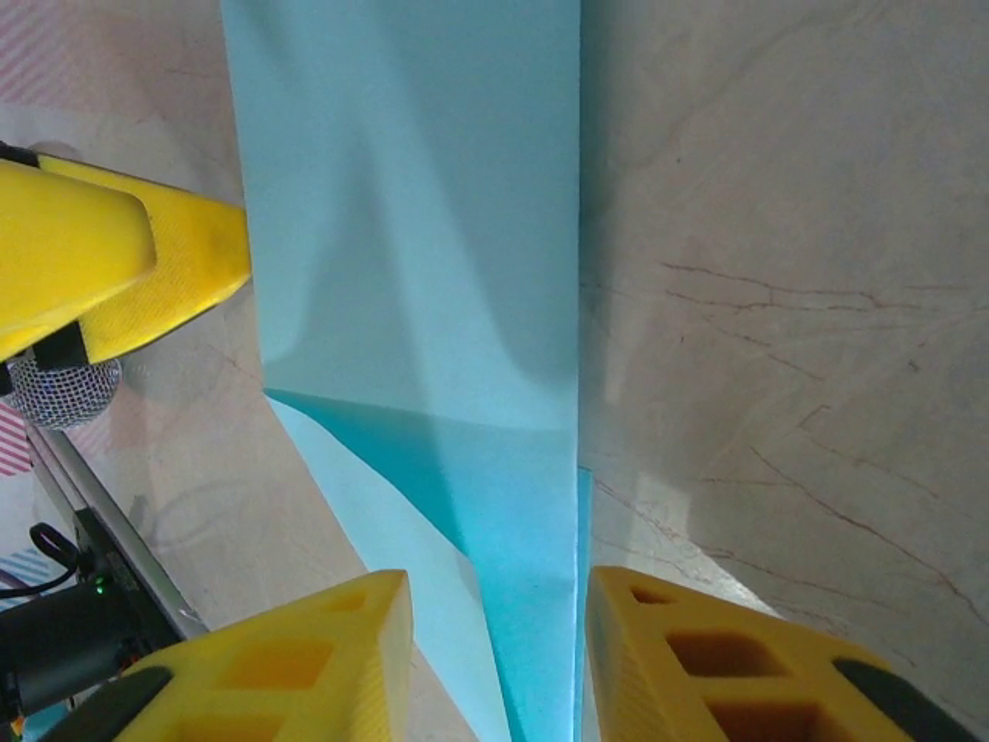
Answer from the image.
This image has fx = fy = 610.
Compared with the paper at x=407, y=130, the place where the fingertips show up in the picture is lower.
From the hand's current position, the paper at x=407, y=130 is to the left.
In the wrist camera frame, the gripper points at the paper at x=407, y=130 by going up.
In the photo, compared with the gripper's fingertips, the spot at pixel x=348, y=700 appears lower.
